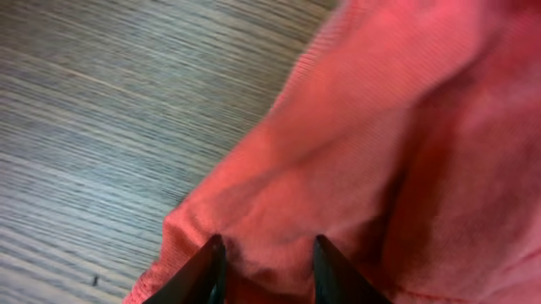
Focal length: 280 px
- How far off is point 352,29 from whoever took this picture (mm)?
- Depth: 81 mm.
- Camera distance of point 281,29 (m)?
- That's 0.084 m.
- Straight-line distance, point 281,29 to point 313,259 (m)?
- The distance is about 0.077 m.
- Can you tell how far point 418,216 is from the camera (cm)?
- It's 9.1 cm away.
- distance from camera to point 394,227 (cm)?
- Somewhere near 9.5 cm.
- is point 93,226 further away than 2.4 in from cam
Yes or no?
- yes
